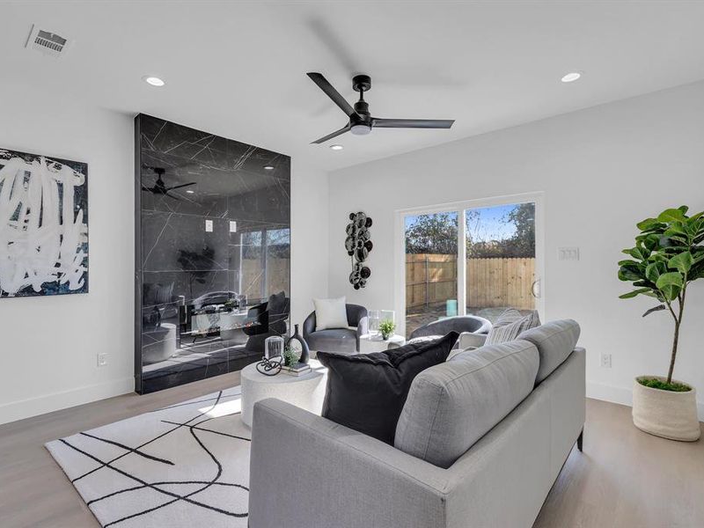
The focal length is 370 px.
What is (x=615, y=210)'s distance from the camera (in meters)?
3.34

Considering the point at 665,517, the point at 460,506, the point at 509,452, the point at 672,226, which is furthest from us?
the point at 672,226

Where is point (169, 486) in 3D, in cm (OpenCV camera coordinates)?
(-99, 120, 196)

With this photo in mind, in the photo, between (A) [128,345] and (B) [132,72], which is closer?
(B) [132,72]

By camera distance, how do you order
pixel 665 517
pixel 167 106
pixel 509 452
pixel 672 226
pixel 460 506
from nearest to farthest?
pixel 460 506, pixel 509 452, pixel 665 517, pixel 672 226, pixel 167 106

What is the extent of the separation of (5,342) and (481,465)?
3512mm

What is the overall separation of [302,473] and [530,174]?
363cm

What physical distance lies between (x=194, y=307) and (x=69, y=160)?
1722 mm

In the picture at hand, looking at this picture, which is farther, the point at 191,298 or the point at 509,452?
the point at 191,298

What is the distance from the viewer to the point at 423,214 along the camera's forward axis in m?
4.72

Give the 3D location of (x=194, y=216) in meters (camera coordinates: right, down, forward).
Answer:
(-1.67, -0.50, 3.83)

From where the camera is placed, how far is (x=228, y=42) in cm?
236

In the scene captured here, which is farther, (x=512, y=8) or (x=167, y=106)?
(x=167, y=106)

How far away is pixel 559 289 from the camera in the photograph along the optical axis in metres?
3.63

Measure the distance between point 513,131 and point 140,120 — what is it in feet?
12.2

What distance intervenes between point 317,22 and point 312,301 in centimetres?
366

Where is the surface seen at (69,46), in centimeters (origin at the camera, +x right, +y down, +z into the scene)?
(-185, -143, 235)

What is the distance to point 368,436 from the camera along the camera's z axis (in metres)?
1.19

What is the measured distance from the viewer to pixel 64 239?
9.99 feet

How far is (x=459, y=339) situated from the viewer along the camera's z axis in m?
3.26

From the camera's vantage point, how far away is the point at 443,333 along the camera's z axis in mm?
3808

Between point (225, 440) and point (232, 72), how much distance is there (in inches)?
104

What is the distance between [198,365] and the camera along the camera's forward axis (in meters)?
3.85
